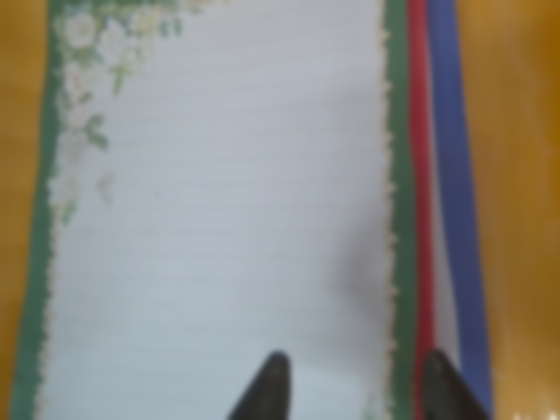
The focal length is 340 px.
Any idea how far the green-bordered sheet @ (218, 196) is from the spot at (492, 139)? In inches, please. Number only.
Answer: 4
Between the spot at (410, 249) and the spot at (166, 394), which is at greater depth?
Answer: spot at (166, 394)
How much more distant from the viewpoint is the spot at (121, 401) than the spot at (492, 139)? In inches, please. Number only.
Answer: 2
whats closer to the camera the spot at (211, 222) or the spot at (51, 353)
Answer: spot at (211, 222)
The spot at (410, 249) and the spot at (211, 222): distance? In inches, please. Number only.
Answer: 3
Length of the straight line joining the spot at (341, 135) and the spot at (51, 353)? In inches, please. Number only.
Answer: 6
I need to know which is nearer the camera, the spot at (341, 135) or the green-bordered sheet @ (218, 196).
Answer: spot at (341, 135)
